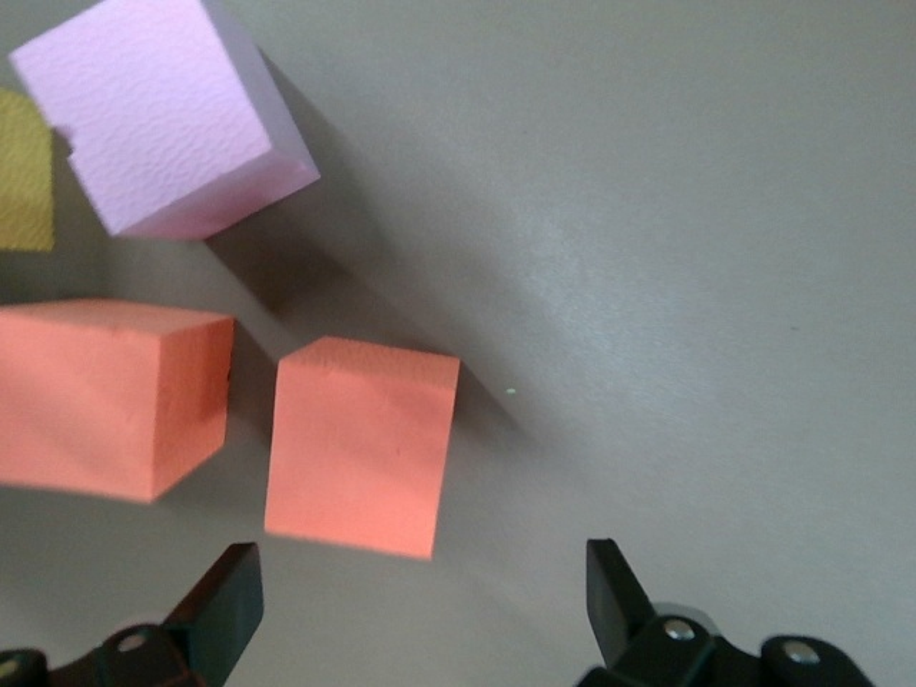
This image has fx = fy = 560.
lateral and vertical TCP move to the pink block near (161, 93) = Left 8.1 centimetres, up 13.6 centimetres.
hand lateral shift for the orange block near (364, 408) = Left 2.2 centimetres.
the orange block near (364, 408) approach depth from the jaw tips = 2.8 centimetres.
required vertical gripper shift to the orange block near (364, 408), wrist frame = Up 3.6 centimetres.
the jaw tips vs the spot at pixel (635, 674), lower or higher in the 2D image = Higher.
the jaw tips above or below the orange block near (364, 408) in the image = Below.
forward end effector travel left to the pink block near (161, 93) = 2.1 centimetres.
